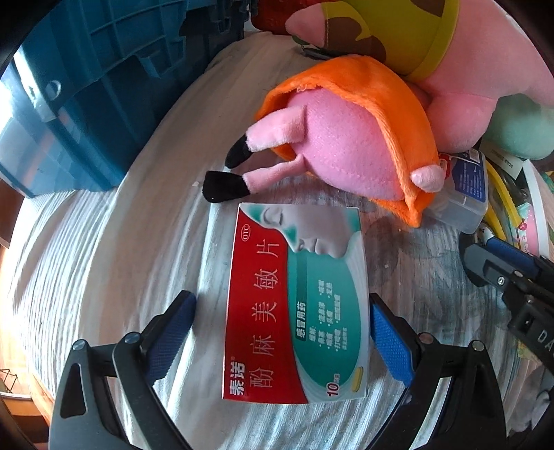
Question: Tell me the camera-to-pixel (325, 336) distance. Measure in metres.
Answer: Approx. 0.083 m.

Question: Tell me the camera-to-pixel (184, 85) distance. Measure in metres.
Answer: Approx. 0.174 m.

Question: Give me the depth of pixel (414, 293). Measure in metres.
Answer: Approx. 0.107 m.

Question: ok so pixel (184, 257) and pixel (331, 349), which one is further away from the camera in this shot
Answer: Pixel (184, 257).

